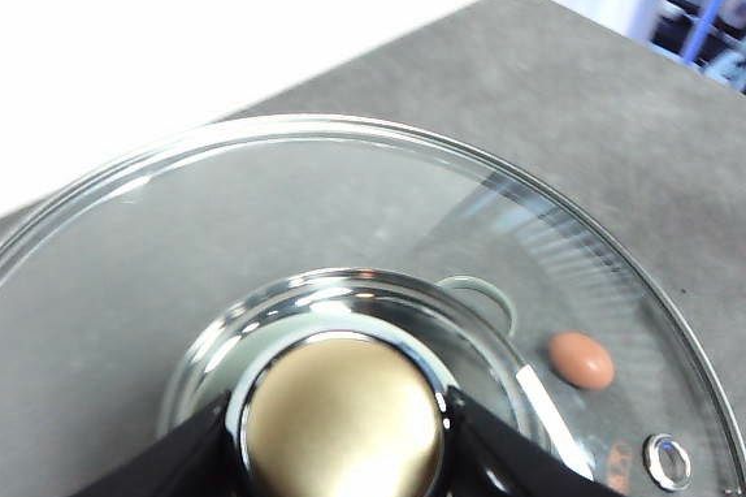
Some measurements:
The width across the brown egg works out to 1.7 inches.
